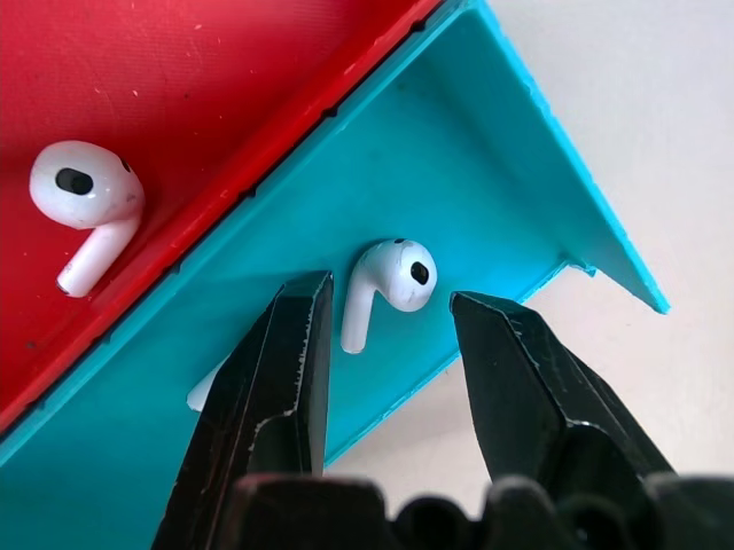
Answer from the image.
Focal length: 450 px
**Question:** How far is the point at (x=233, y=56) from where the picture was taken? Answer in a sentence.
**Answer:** The point at (x=233, y=56) sits 0.087 metres from the camera.

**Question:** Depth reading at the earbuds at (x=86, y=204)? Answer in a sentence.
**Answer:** Relative to the camera, the earbuds at (x=86, y=204) sits at a depth of 0.079 metres.

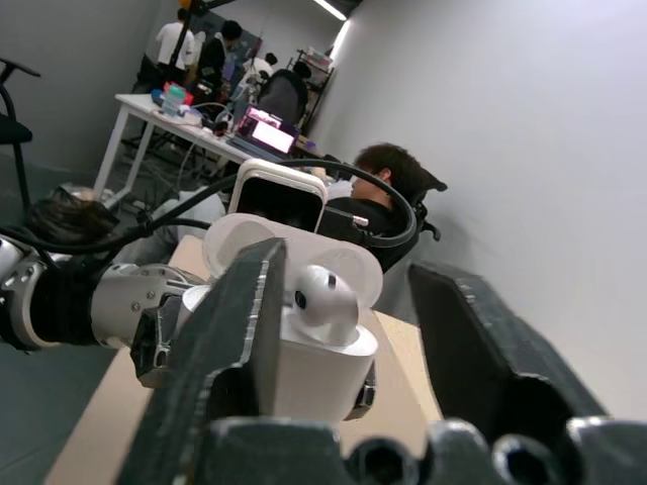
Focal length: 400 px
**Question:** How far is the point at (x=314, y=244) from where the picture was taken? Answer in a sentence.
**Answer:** The point at (x=314, y=244) sits 0.139 metres from the camera.

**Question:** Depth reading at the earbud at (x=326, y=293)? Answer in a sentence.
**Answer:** Relative to the camera, the earbud at (x=326, y=293) sits at a depth of 0.118 metres.

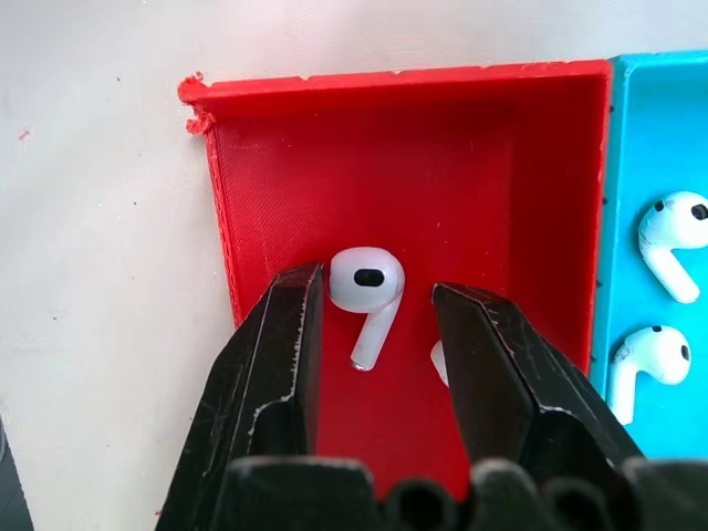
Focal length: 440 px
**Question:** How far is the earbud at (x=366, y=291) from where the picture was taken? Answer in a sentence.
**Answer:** The earbud at (x=366, y=291) sits 0.096 metres from the camera.

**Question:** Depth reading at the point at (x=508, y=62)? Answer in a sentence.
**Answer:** Relative to the camera, the point at (x=508, y=62) sits at a depth of 0.103 metres.

